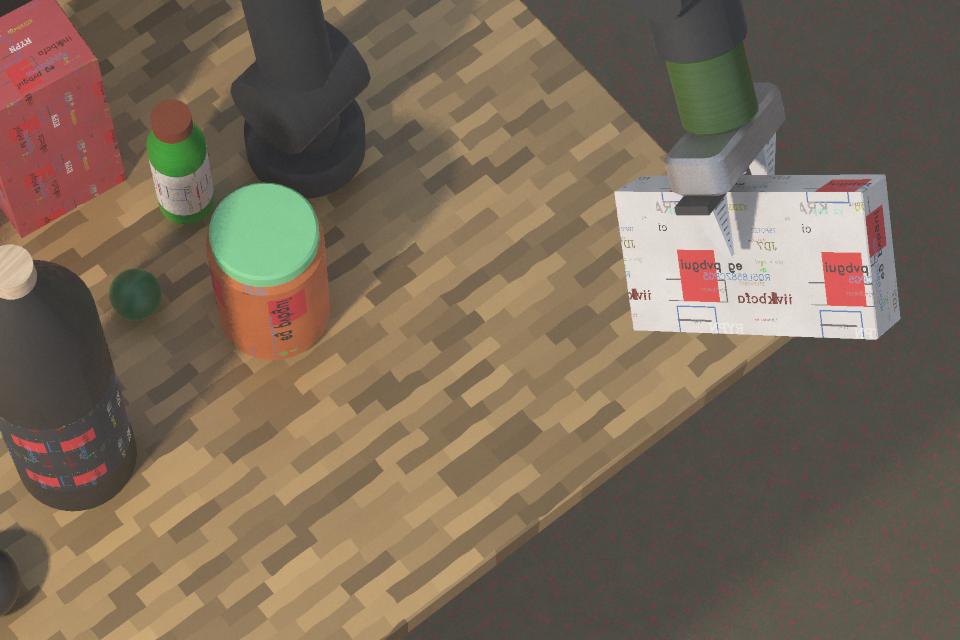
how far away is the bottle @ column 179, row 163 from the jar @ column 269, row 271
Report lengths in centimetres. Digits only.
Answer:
14
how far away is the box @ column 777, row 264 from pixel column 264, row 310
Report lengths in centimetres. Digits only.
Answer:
42
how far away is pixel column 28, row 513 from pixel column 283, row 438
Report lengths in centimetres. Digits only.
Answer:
19
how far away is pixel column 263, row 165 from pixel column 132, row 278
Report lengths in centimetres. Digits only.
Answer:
14
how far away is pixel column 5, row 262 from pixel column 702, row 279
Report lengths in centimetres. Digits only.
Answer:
43
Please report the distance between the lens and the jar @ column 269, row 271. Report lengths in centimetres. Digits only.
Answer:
159
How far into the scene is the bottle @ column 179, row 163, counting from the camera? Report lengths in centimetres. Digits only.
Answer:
167
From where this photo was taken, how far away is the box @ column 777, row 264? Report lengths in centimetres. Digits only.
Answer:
136
